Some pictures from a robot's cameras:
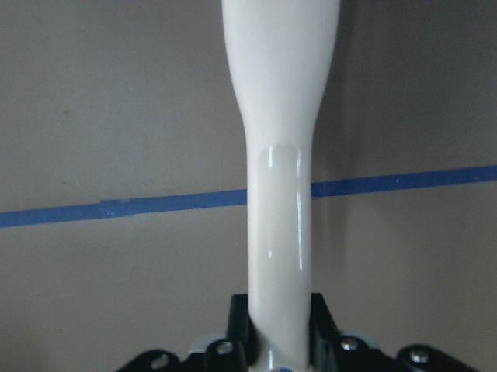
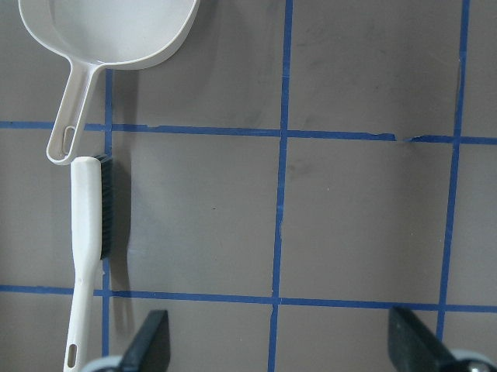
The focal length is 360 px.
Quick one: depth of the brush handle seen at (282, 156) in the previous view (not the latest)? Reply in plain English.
The photo places the brush handle seen at (282, 156) in the previous view (not the latest) at a depth of 0.134 m.
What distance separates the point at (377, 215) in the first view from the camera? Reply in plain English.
Judging by eye, the point at (377, 215) in the first view is 0.218 m from the camera.
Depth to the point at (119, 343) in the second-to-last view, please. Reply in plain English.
Measured from the camera, the point at (119, 343) in the second-to-last view is 0.250 m away.
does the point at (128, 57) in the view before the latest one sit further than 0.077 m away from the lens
Yes.
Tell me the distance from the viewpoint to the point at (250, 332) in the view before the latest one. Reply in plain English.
Looking through the camera, the point at (250, 332) in the view before the latest one is about 0.138 m away.
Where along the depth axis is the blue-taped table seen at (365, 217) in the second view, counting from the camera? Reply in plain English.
Looking through the camera, the blue-taped table seen at (365, 217) in the second view is about 0.503 m away.
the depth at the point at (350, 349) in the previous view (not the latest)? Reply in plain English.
Seen from the camera, the point at (350, 349) in the previous view (not the latest) lies at a depth of 0.110 m.
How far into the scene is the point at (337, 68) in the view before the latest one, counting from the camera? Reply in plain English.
From where the picture was taken, the point at (337, 68) in the view before the latest one is about 0.184 m away.
